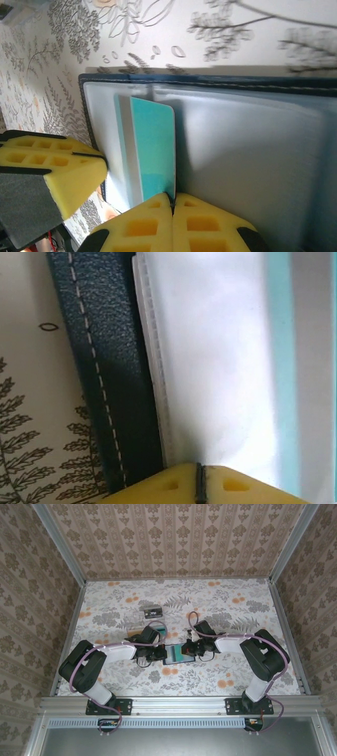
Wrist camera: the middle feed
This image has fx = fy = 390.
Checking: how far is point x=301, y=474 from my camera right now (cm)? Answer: 11.3
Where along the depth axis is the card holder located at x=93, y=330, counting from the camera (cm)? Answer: 7.5
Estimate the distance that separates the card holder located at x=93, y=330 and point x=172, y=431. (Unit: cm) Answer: 2.9
